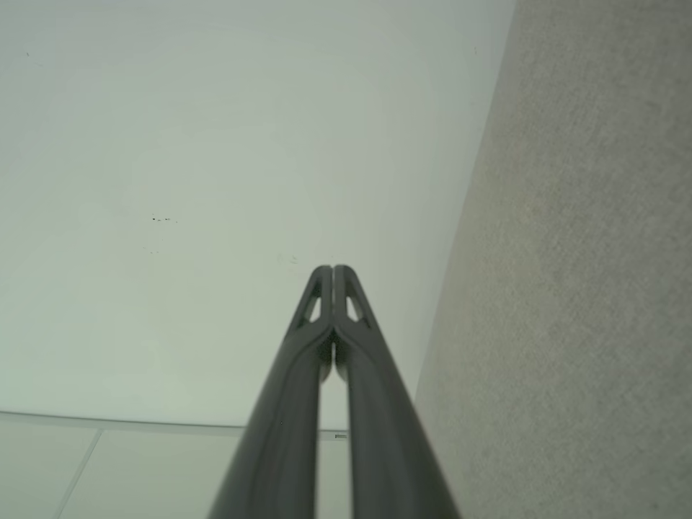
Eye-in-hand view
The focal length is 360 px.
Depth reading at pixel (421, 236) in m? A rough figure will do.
about 0.63 m

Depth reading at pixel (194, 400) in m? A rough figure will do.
about 0.83 m

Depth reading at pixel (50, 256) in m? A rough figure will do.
about 0.61 m

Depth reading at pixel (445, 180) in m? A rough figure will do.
about 0.59 m

